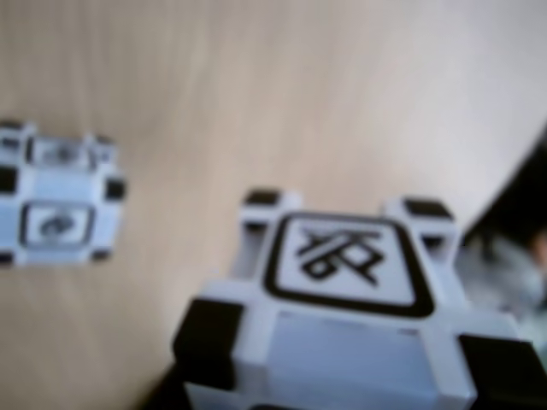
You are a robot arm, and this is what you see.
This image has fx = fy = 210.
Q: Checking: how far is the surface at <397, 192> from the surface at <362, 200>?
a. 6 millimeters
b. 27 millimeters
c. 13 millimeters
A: b.
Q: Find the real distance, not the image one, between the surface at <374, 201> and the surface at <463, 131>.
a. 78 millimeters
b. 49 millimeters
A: a.
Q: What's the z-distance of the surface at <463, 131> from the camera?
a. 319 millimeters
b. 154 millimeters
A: b.
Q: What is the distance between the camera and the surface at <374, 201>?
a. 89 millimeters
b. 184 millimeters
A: b.
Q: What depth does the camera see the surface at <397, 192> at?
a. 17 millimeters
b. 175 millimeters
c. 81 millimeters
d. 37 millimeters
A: b.
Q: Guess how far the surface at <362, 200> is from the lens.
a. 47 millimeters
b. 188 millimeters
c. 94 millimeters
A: b.
